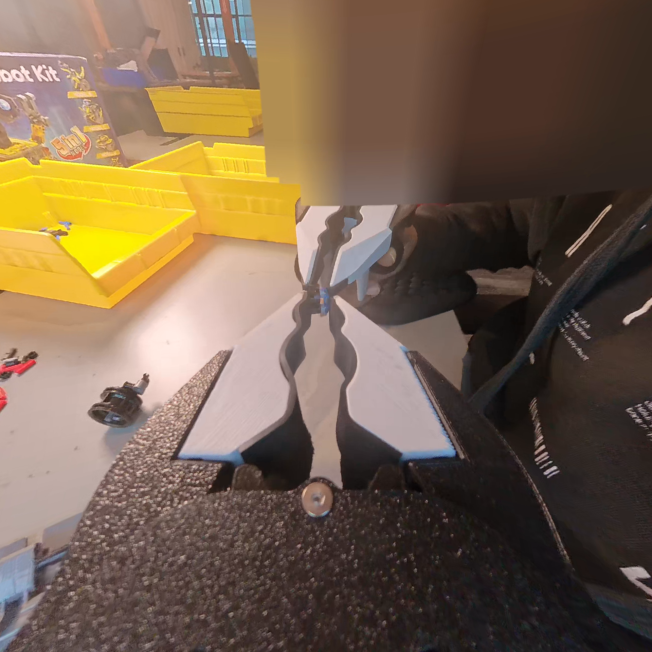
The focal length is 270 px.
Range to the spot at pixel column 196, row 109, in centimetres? Depth: 78.4 centimetres.
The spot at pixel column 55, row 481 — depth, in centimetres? About 19.7 centimetres.
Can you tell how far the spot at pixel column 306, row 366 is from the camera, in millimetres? Looks like 281 millimetres.
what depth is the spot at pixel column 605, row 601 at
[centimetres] It's roughly 11.5 centimetres from the lens.
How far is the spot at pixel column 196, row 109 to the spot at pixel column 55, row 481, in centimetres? My estimate is 95.5 centimetres.
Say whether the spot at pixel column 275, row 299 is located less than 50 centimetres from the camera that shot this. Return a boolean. True
